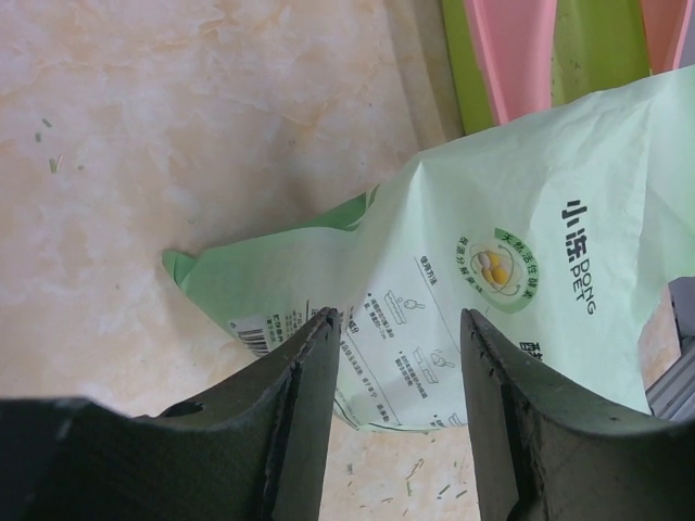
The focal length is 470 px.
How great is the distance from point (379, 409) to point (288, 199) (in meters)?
0.187

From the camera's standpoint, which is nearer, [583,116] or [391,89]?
[583,116]

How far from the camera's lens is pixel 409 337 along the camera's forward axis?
261mm

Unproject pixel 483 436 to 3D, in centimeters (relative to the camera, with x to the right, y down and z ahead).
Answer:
(3.2, 4.1, 10.5)

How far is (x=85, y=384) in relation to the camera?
31.0 centimetres

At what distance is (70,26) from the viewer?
1.030 feet

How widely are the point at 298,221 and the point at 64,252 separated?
0.514 ft

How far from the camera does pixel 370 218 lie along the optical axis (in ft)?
0.875

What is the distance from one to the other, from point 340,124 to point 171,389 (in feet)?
0.805

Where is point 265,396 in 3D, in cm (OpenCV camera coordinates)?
(-1.4, 2.3, 8.2)

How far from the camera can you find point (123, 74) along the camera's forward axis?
0.327 metres

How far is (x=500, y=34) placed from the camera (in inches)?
14.84

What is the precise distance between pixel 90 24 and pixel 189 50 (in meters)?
0.060

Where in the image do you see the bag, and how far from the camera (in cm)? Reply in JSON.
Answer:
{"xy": [519, 261], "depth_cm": 22.2}

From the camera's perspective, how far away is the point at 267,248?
301 millimetres

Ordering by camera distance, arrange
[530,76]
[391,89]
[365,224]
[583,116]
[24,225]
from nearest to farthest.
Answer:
[583,116], [365,224], [24,225], [530,76], [391,89]

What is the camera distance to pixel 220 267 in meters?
0.313

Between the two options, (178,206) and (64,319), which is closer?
(64,319)
